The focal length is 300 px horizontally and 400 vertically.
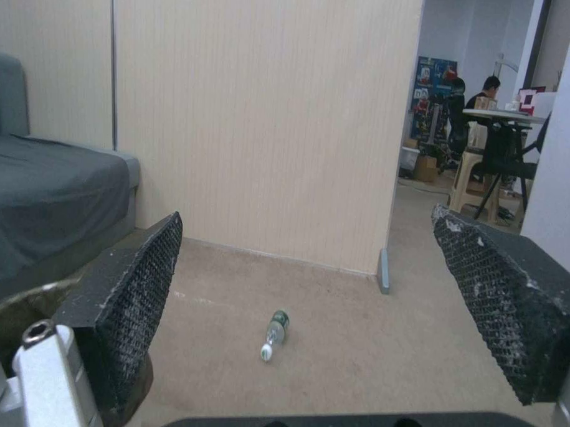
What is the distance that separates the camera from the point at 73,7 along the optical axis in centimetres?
118.0

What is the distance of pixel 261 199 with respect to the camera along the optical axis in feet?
4.260

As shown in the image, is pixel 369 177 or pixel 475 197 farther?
pixel 475 197

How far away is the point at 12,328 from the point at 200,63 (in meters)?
0.915

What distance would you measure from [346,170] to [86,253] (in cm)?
99.0

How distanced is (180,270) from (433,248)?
130.5 cm

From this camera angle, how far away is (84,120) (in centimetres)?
131.5

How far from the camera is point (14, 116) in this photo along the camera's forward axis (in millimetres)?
1249

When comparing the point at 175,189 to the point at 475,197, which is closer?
the point at 175,189

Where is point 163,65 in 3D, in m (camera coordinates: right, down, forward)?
(-0.485, -0.444, 1.203)

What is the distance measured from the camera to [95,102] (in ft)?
4.211

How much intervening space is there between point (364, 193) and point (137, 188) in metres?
0.993

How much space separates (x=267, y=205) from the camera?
1302 mm

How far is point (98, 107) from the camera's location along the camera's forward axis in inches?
50.72

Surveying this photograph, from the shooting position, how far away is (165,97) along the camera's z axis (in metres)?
1.238

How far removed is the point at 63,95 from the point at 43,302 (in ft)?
3.523

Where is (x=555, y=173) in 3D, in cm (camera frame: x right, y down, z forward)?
(115.4, -12.9, 129.5)

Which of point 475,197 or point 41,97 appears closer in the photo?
point 41,97

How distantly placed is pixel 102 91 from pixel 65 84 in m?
0.175

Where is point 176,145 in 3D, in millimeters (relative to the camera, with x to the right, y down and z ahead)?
(-463, -215, 1291)

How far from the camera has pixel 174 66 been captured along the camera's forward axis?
3.928ft
